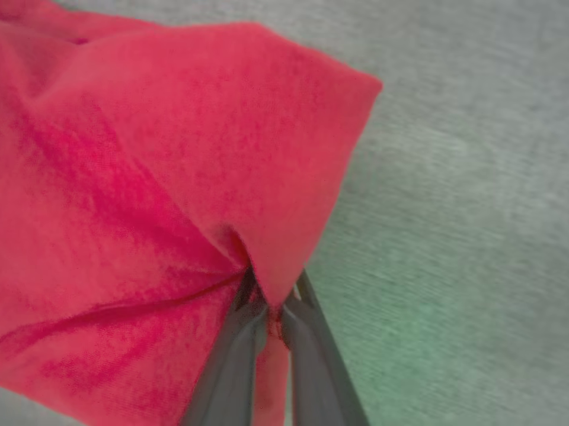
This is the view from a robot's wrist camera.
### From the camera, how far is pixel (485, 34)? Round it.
12 centimetres

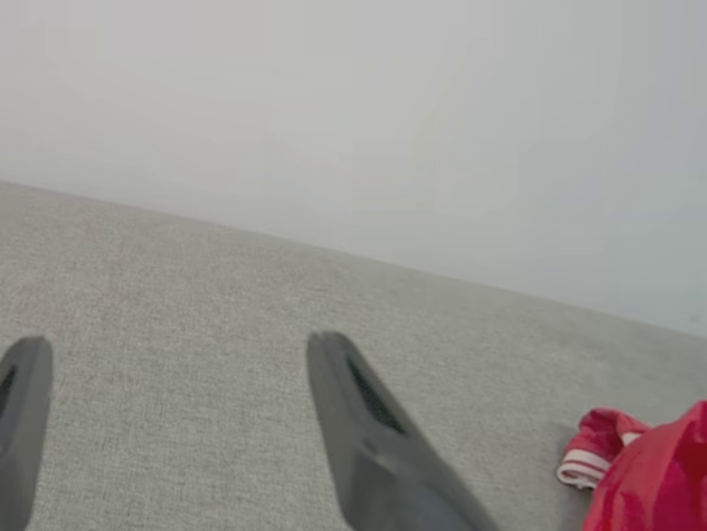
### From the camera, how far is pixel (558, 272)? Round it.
80 centimetres

